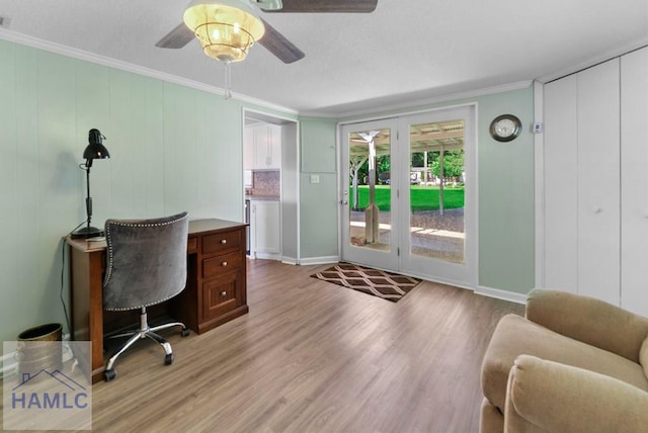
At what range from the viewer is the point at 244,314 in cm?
275

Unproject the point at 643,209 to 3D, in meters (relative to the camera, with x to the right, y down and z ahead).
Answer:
(2.35, -0.05, 2.14)

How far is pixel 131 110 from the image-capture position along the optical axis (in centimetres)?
254

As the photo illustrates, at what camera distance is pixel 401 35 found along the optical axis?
2.02m

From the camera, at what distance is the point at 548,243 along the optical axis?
2.90 metres

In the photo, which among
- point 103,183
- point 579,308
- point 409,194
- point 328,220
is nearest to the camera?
point 579,308

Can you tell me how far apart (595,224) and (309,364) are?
8.72 feet

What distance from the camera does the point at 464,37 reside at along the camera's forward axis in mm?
2057

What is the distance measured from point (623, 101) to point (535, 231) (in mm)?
1282

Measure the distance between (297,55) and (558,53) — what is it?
215 cm

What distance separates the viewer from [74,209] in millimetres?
2279

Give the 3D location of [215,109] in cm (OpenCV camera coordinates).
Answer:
(-119, -117, 320)

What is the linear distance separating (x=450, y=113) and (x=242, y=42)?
9.50 ft

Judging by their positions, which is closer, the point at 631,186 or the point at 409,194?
the point at 631,186

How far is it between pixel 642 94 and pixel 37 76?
436 centimetres

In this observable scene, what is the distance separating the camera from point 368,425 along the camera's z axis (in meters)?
1.49

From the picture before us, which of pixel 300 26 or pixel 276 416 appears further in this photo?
pixel 300 26

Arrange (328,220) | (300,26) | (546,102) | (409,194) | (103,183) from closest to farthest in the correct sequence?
1. (300,26)
2. (103,183)
3. (546,102)
4. (409,194)
5. (328,220)

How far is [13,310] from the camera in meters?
2.03

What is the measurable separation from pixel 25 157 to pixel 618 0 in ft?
12.7

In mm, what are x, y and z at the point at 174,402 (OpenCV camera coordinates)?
(-852, 1060, 1663)

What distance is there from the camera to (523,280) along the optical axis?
3.09m
